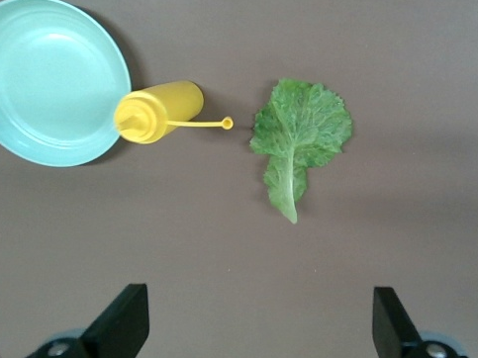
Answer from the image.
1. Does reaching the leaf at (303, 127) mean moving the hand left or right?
right
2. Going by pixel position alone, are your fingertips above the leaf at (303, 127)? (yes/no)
no
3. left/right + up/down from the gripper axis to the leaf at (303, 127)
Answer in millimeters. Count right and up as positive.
30, 60
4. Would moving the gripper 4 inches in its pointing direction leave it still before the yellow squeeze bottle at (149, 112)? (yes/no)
yes
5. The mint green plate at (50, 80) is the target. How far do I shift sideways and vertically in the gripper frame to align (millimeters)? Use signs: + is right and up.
-279, 117
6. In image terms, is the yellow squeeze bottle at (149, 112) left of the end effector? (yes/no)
yes
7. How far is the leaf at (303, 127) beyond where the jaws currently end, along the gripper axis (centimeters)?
31.0
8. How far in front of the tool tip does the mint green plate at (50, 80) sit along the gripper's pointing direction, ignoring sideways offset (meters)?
0.320
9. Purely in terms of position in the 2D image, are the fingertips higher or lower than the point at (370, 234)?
lower
